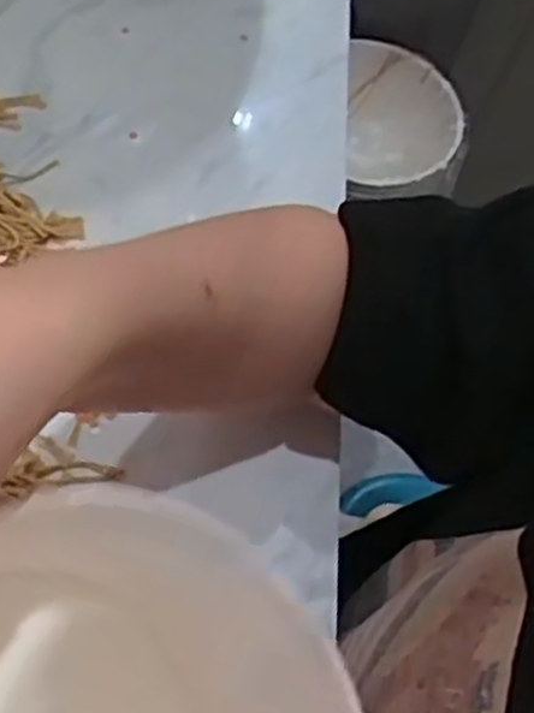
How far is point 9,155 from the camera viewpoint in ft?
1.65

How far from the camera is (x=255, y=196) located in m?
0.53

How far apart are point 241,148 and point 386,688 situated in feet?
1.06

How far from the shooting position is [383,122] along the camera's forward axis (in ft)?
2.72

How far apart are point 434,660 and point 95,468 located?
18.5 cm

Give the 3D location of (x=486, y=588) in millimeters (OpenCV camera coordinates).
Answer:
(72, 76, 311)

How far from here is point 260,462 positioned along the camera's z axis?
0.45 meters

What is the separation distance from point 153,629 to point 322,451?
0.404 feet

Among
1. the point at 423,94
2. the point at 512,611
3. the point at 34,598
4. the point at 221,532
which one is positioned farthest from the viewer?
the point at 423,94

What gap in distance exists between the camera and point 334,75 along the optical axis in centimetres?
56.2

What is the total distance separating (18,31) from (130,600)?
1.183 feet

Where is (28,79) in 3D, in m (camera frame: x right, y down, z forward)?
(-0.143, -0.165, 0.528)

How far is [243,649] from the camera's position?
0.39 meters

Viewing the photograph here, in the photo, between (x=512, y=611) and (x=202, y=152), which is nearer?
(x=512, y=611)

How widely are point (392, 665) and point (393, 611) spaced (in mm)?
25

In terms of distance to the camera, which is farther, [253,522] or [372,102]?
[372,102]

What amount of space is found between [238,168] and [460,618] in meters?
0.30

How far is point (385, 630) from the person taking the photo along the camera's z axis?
0.35 m

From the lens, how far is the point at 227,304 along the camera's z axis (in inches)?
12.43

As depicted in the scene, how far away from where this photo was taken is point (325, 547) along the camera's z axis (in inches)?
17.11

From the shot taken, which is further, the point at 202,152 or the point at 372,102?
the point at 372,102

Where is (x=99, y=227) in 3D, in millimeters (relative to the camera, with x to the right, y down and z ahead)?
(-95, -73, 508)

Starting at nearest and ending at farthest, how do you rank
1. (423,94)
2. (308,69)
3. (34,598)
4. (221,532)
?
(34,598) → (221,532) → (308,69) → (423,94)
